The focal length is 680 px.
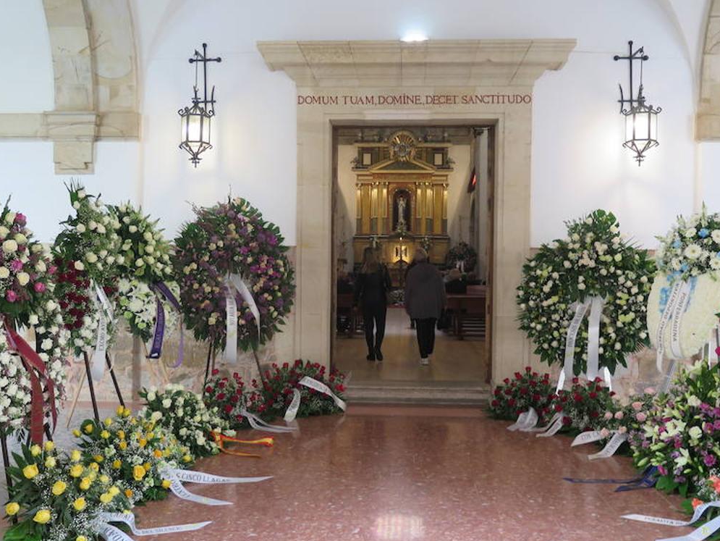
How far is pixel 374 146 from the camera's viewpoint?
21.5 m

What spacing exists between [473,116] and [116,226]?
3959 mm

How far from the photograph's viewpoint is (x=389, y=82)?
7.18 metres

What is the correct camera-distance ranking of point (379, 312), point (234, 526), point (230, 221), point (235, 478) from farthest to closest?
point (379, 312) > point (230, 221) > point (235, 478) > point (234, 526)

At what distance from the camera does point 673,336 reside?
5.08 meters

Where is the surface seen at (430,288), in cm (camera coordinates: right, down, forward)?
(93, 24, 886)

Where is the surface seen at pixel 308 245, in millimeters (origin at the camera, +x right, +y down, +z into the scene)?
(-549, -270, 7242)

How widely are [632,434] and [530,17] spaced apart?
4.38m

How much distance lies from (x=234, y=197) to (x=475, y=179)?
1196 cm

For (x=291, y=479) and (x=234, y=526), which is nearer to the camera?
(x=234, y=526)

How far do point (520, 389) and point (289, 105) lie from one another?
3778 millimetres

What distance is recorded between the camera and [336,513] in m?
4.04

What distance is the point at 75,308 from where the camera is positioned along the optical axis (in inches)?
175

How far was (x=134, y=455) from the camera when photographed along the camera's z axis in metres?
4.22

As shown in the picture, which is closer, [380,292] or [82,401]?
[82,401]

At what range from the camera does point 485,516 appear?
4.02m

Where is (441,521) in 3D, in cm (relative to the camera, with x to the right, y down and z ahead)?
(47, 147, 394)

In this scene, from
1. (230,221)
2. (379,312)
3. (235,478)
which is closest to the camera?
(235,478)

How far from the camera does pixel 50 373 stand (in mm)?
4009

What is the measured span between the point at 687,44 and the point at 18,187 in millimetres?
7183

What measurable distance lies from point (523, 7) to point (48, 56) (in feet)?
16.7

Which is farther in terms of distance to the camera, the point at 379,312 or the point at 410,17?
the point at 379,312

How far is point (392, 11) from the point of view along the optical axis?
7.16 meters
